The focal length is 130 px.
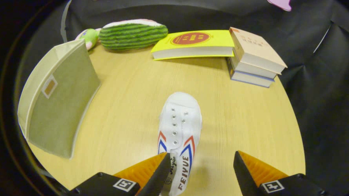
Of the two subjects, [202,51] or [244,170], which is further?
[202,51]

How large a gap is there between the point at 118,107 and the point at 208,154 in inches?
9.85

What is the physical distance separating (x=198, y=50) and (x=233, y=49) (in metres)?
0.13

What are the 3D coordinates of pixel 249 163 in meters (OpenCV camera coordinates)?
(0.068, 0.074, 0.089)

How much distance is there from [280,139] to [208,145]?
0.22 m

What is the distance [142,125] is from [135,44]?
340 millimetres

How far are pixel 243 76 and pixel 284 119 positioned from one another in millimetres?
217

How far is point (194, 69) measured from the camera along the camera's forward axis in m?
0.41

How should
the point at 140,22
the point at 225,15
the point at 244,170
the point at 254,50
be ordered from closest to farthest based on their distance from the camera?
the point at 244,170
the point at 254,50
the point at 140,22
the point at 225,15

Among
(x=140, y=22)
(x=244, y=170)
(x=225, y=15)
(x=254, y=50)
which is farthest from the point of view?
(x=225, y=15)

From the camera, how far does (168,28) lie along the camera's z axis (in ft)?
1.96

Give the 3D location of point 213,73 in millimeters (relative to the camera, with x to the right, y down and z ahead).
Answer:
(124, -93, 397)

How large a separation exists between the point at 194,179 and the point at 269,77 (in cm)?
41.6

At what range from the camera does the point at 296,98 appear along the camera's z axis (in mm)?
546

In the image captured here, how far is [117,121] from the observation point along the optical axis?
0.923ft

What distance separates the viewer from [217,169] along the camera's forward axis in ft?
0.69

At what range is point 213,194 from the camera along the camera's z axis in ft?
0.57

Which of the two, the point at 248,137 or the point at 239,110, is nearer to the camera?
the point at 248,137

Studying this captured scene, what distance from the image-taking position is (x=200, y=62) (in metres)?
0.44

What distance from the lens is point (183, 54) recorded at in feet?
1.25

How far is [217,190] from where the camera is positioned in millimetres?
179

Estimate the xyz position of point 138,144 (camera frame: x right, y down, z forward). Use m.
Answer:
(-0.085, 0.114, 0.251)

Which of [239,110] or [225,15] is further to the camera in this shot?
[225,15]
